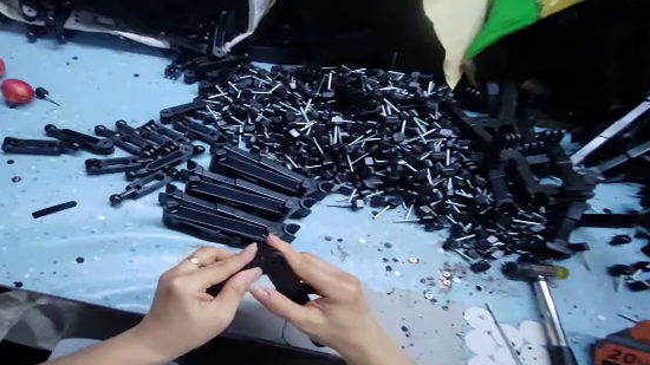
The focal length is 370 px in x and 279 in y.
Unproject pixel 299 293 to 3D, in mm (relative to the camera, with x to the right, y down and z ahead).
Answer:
(-20, 122, 308)

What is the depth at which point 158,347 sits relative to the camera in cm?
23.9

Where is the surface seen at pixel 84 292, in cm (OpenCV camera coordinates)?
(-24.9, 15.3, 33.0)

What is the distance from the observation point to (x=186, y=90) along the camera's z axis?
0.567m

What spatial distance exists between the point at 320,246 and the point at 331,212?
6.3cm

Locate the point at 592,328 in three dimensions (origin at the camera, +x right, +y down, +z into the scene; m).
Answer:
(0.301, 0.235, 0.541)

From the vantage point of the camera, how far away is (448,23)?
1.981 feet

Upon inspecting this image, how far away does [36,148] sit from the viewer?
40.8 cm

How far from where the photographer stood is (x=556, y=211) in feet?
2.034

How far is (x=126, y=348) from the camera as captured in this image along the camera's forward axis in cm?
23.7

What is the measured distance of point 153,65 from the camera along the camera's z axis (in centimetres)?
57.7

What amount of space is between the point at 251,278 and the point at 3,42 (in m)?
0.641

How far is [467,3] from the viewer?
2.105ft

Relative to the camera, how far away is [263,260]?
0.292 m
